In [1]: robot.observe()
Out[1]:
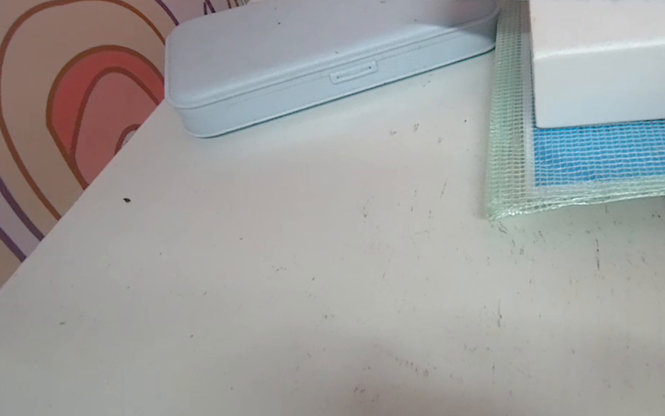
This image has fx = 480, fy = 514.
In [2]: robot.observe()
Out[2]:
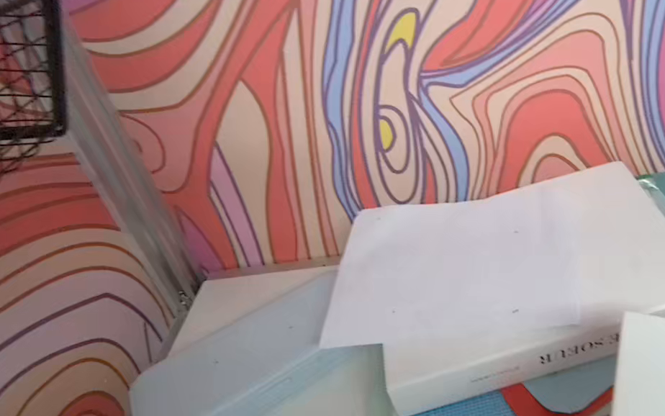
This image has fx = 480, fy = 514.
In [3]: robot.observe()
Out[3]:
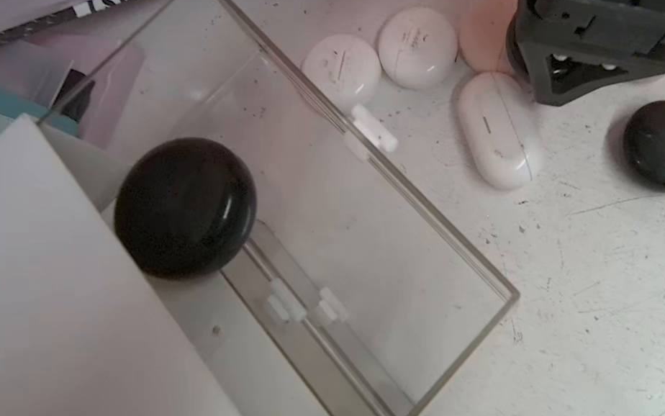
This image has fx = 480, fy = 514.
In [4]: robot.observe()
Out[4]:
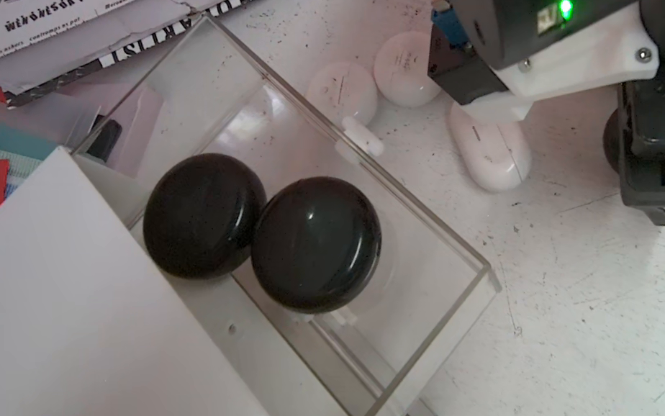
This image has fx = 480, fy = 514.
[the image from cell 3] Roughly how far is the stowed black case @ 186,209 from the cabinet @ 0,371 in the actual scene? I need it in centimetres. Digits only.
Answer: 6.3
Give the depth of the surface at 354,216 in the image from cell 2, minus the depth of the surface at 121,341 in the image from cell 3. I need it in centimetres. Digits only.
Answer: 42.2
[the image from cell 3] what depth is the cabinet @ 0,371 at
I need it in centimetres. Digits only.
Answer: 16.5
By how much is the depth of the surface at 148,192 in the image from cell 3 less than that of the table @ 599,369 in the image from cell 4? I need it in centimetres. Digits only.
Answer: 3.5
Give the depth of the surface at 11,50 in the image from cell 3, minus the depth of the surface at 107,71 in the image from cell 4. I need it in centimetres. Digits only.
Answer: -5.6
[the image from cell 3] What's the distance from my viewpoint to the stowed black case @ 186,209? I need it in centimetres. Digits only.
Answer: 19.1
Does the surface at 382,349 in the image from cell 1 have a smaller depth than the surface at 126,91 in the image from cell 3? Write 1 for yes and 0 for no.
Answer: 1
